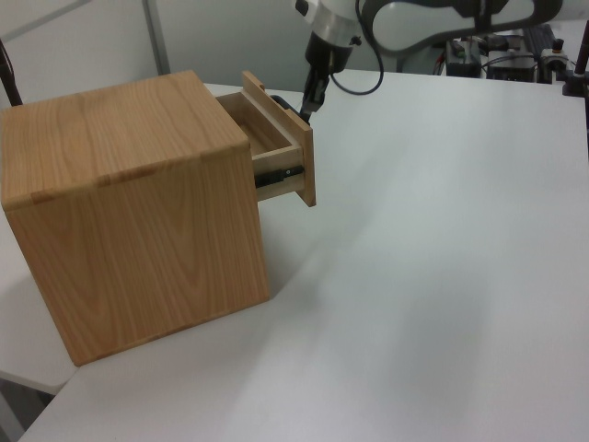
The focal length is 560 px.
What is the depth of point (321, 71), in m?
0.95
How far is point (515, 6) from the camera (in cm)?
73.3
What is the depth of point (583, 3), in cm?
74.0
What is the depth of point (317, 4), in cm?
89.7
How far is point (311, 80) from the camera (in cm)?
98.6
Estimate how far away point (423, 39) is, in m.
0.78
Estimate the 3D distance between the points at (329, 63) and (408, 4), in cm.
21.0
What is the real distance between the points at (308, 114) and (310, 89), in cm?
5.1
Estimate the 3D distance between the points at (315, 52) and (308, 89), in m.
0.08
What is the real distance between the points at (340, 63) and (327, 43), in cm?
4.1
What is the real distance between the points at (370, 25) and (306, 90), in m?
0.24
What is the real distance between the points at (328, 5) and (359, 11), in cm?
5.0
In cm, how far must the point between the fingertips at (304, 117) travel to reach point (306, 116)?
1.7
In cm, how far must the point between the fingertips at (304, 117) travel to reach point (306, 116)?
1.7
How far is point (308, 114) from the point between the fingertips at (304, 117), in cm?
2.4
